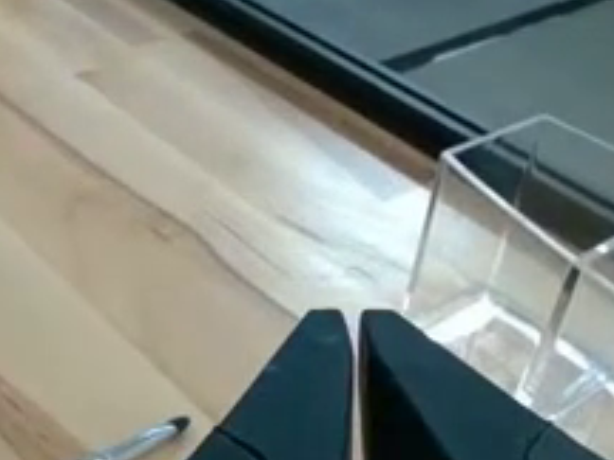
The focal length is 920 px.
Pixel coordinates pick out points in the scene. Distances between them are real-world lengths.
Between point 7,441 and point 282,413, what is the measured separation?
21.6 centimetres

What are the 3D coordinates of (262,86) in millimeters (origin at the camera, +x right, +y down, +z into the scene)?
(-23, -73, 469)

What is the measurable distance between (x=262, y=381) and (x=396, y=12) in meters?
2.646

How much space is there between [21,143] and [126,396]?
0.501ft

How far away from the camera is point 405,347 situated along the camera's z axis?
9.3 cm

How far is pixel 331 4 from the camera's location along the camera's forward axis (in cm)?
263.5

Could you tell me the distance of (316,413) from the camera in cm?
7.8

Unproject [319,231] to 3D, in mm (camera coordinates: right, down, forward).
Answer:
(5, 0, 377)

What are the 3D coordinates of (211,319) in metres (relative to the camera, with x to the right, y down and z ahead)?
(-0.034, 0.031, 0.325)

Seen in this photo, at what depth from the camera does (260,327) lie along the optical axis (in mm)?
325

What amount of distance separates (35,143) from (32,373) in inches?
5.38

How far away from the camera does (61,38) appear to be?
0.478 m

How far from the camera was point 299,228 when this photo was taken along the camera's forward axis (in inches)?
14.75

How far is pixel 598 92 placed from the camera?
7.902 feet

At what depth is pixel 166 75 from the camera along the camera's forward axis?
0.463 meters

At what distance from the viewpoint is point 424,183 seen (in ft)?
1.364

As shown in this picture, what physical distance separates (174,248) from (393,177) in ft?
0.373

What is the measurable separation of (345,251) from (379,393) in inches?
10.93
